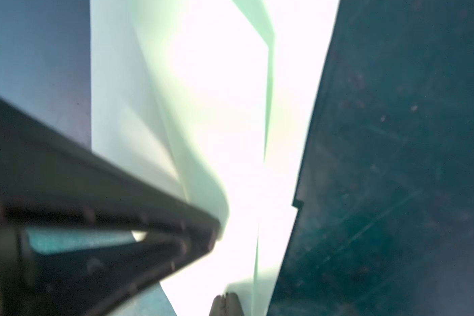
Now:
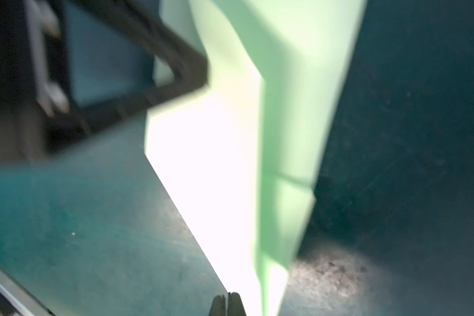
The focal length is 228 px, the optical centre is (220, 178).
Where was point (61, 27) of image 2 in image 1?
moved
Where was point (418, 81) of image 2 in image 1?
[431, 87]
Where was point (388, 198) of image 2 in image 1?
[381, 258]
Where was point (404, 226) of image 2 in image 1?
[405, 301]
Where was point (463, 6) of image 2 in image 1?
out of view
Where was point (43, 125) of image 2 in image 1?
moved
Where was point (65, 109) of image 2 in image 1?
moved
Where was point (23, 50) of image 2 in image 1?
moved
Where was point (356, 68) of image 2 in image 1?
[335, 67]
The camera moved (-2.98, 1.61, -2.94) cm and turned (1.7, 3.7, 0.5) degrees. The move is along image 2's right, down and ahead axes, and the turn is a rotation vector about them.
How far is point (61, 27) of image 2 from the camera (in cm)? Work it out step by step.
In image 1: it moved, so can't triangulate
Estimated depth ≈ 6.5 cm
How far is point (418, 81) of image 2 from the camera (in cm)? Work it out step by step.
In image 1: (431, 87)
Lens distortion: small, but non-square pixels can throw off triangulation
Estimated depth ≈ 8.9 cm
